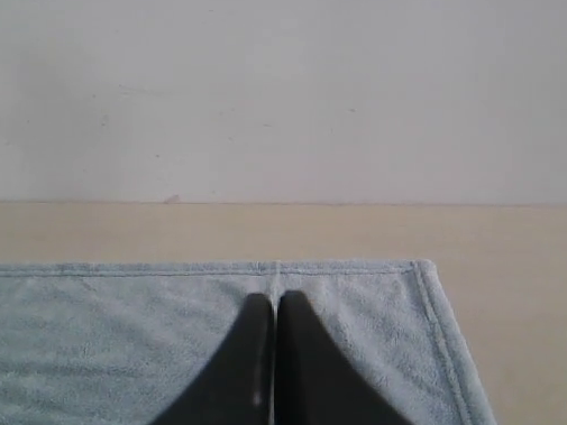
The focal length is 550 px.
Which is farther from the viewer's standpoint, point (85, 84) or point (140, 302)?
point (85, 84)

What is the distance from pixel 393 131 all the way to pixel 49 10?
417 millimetres

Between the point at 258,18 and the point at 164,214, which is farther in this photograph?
the point at 164,214

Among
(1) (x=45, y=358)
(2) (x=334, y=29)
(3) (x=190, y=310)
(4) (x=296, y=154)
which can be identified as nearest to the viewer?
(1) (x=45, y=358)

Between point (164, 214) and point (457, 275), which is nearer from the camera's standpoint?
point (457, 275)

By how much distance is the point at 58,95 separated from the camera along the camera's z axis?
66.9 centimetres

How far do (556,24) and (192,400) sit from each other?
620 millimetres

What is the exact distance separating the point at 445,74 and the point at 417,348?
319 millimetres

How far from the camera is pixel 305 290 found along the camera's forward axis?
20.16 inches

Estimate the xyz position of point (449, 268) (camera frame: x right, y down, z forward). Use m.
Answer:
(0.164, 0.055, 0.553)

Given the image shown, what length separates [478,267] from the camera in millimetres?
553

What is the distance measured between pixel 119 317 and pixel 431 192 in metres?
0.395

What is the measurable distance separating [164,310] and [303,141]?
0.897 feet

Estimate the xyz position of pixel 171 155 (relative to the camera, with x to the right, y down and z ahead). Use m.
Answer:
(-0.141, -0.072, 0.693)

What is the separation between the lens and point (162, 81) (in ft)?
2.121

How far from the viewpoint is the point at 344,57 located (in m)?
0.611

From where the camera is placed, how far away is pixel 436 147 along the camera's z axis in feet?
2.143

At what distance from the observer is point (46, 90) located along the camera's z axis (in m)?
0.666

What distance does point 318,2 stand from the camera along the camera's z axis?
585 mm

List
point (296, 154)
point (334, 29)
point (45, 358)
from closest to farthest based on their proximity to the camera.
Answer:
1. point (45, 358)
2. point (334, 29)
3. point (296, 154)

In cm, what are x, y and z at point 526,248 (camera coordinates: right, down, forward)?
(25.2, 3.7, 58.4)

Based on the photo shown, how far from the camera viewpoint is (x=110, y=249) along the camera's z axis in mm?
611

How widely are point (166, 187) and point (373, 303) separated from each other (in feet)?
1.110
